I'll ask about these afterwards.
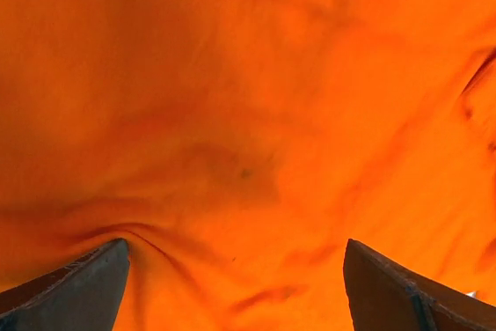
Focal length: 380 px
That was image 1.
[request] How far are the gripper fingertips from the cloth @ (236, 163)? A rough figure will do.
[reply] 34 millimeters
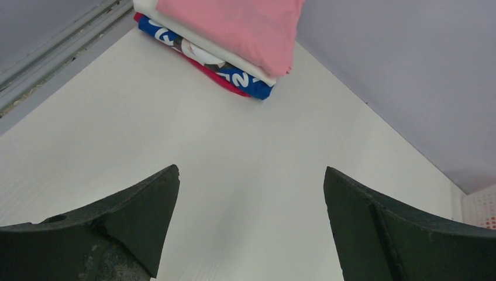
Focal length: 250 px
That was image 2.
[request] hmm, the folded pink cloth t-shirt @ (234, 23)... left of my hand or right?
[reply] Left
